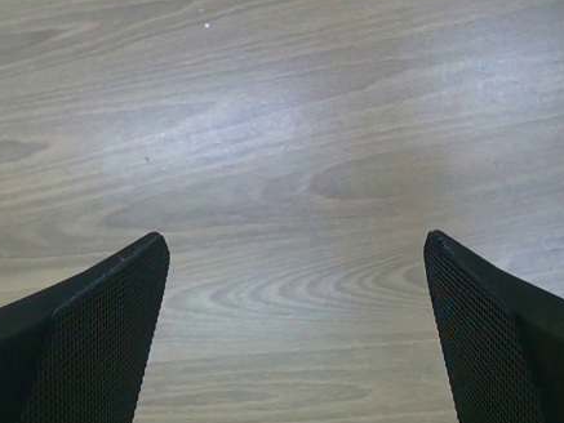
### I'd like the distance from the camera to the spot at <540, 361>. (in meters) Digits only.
0.074

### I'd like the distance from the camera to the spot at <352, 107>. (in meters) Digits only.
0.323

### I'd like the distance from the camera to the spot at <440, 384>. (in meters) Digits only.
0.335

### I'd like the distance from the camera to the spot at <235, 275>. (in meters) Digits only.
0.362

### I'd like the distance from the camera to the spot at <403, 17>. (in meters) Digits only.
0.306

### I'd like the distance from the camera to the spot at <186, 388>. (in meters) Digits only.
0.386

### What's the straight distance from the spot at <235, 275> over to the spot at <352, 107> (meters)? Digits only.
0.142

